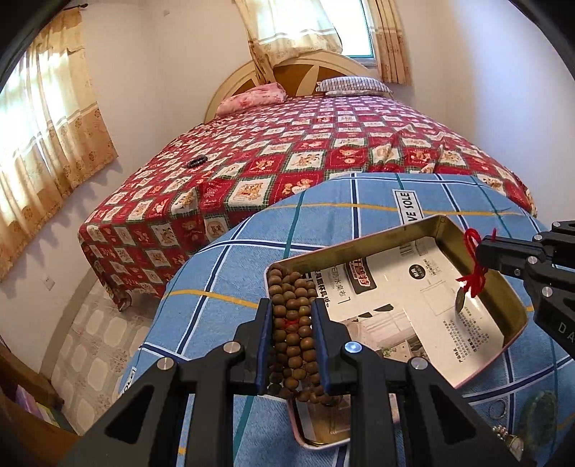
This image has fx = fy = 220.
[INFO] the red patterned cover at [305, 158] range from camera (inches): 18.1
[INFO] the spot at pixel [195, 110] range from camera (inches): 77.3
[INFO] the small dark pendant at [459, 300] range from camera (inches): 6.1
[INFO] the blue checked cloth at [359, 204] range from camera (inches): 11.2
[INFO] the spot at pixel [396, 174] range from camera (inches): 13.1
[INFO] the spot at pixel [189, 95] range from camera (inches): 72.3
